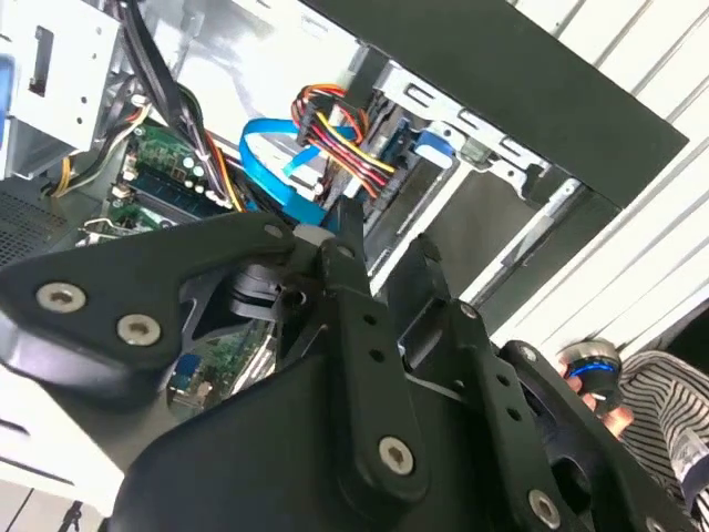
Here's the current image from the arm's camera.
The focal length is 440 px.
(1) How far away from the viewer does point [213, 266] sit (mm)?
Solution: 91
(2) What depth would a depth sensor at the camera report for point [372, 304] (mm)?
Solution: 99
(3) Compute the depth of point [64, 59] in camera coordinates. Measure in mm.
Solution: 176
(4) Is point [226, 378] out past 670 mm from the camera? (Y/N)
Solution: N.
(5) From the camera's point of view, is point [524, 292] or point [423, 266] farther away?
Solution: point [524, 292]
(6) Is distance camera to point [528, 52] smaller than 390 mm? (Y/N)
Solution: Y.
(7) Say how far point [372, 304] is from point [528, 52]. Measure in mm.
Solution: 121
